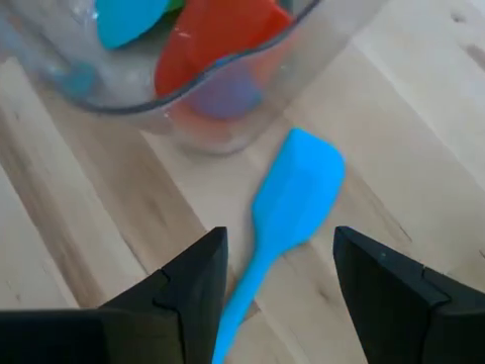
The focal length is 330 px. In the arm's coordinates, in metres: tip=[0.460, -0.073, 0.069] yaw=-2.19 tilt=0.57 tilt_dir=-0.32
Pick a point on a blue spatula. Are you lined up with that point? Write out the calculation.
Blue spatula: pixel (296, 195)
Going straight down, the gripper lands at: (297, 239)
Gap right in the picture ≈ 0.000 m
Gap up in the picture ≈ 0.024 m
Picture right, in the arm's axes = (cos(yaw), sin(yaw)) = (cos(-2.19), sin(-2.19)) = (-0.580, -0.814)
Picture up, in the arm's axes = (-sin(yaw), cos(yaw)) = (0.814, -0.580)
Move = gap right × picture right + gap up × picture up = 0.000 × (-0.580, -0.814) + 0.024 × (0.814, -0.580) = (0.020, -0.014) m
Target = tip + move = (0.460, -0.073) + (0.020, -0.014) = (0.480, -0.087) m
Distance to move = √(0.020² + (-0.014)²) = 0.024 m
Lined up (within 0.02 m)? 0.024 ≥ 0.02, so no
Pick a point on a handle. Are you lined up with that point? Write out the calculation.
Handle: pixel (247, 287)
Going straight down, the gripper lands at: (297, 239)
Gap right in the picture ≈ -0.027 m
Gap up in the picture ≈ -0.026 m
Picture right, in the arm's axes = (cos(yaw), sin(yaw)) = (cos(-2.19), sin(-2.19)) = (-0.580, -0.814)
Picture up, in the arm's axes = (-sin(yaw), cos(yaw)) = (0.814, -0.580)
Move = gap right × picture right + gap up × picture up = -0.027 × (-0.580, -0.814) + (-0.026) × (0.814, -0.580) = (-0.006, 0.037) m
Target = tip + move = (0.460, -0.073) + (-0.006, 0.037) = (0.454, -0.036) m
Distance to move = √((-0.006)² + 0.037²) = 0.037 m
Lined up (within 0.02 m)? 0.037 ≥ 0.02, so no
